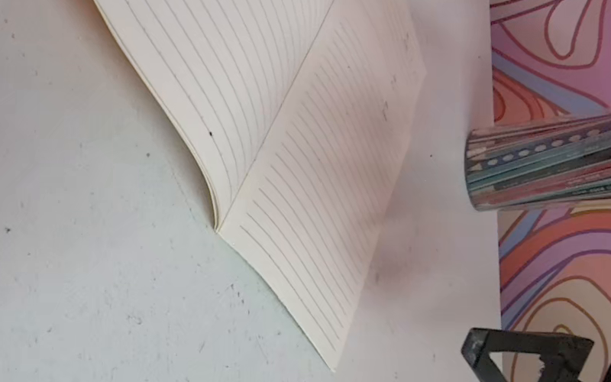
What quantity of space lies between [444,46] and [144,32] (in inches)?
15.82

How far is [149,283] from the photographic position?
213mm

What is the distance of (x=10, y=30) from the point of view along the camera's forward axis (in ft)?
0.56

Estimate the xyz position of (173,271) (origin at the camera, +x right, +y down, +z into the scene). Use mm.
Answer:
(-61, 35, 226)

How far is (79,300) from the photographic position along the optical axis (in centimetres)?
18.4

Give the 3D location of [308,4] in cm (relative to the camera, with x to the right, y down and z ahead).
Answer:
(-0.1, -9.5, 29.3)

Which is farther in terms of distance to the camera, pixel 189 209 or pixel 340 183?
pixel 340 183

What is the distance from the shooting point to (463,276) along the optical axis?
54.9 centimetres

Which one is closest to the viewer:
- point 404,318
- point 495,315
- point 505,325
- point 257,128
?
point 257,128

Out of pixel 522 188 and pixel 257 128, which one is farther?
pixel 522 188

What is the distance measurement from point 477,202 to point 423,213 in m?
0.13

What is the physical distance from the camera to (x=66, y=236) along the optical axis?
0.18 metres

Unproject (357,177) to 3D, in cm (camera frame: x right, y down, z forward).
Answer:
(3.3, -0.8, 37.3)

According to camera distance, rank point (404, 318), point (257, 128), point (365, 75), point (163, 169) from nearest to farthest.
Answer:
point (163, 169), point (257, 128), point (365, 75), point (404, 318)

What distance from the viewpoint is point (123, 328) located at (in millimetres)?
200

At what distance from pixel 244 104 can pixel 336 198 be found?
0.392ft

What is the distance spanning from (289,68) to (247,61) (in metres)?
0.04

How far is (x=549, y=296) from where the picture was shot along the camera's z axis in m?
0.68

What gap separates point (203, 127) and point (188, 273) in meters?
0.06

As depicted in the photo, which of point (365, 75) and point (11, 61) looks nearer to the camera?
point (11, 61)

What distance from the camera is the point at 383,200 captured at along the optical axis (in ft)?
1.33

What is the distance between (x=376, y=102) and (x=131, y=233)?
0.808 feet

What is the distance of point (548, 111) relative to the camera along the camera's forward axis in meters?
0.71
